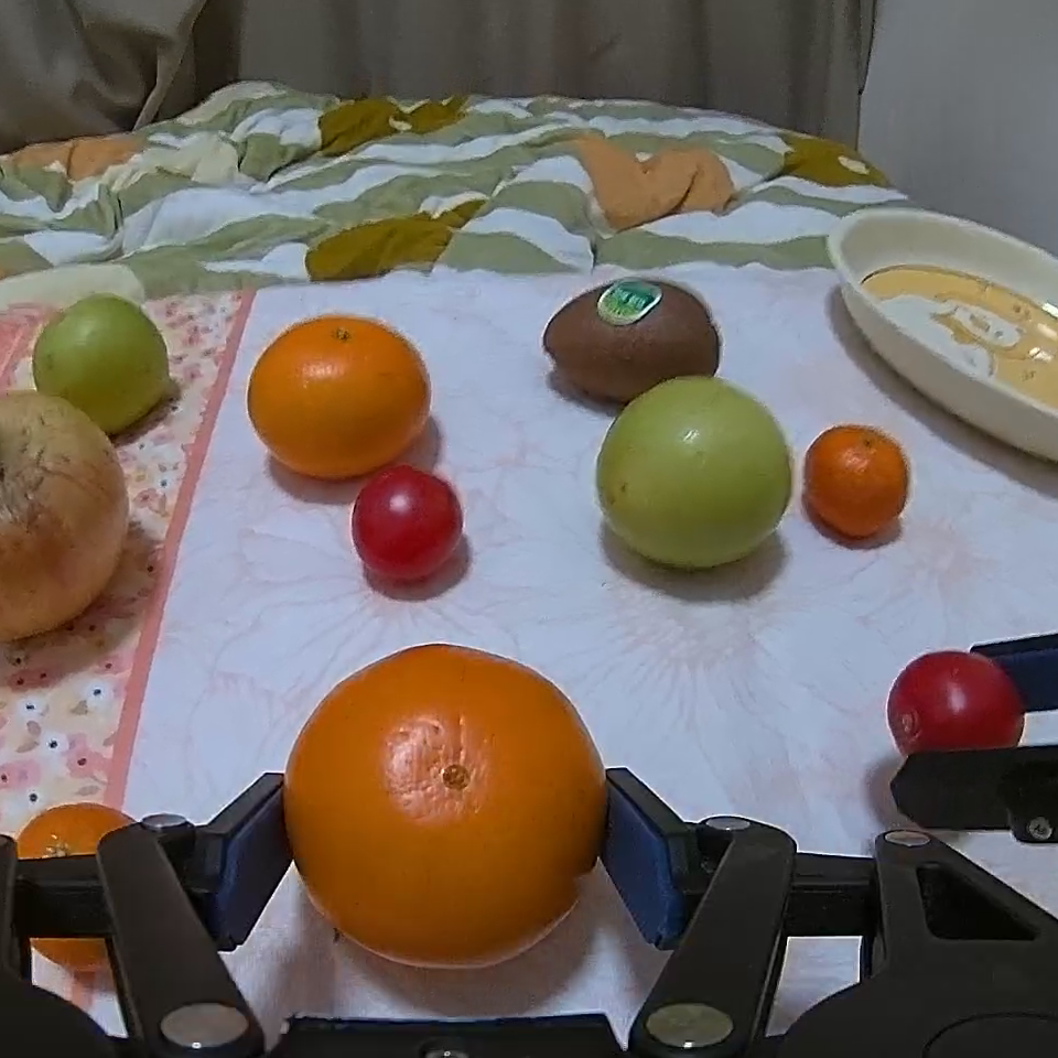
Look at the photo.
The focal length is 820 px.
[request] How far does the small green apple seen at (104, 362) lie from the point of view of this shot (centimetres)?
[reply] 26.7 cm
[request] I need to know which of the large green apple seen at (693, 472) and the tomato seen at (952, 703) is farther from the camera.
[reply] the large green apple
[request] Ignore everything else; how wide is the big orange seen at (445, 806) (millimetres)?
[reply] 53 mm
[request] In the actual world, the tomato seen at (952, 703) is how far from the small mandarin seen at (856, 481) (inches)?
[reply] 3.9 in
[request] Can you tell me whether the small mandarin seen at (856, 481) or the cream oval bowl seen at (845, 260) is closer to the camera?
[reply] the small mandarin
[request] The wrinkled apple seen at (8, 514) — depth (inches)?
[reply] 7.4 in
